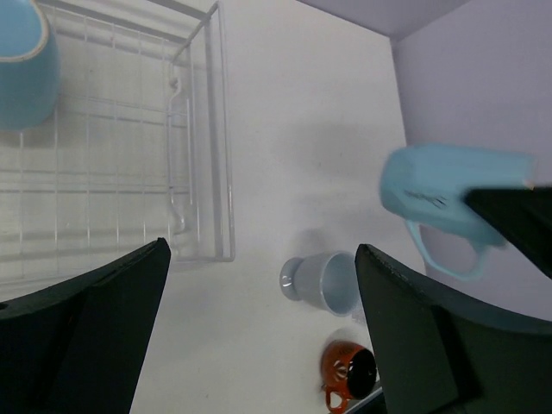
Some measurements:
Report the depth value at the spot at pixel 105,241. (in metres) Around 0.367 metres
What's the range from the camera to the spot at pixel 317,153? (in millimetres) Around 582 millimetres
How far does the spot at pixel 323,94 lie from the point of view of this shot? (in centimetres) Around 60.9 centimetres
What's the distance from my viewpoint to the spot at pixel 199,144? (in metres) Around 0.449 metres
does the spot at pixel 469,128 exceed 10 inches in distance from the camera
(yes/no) Yes
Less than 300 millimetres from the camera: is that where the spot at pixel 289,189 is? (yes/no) No
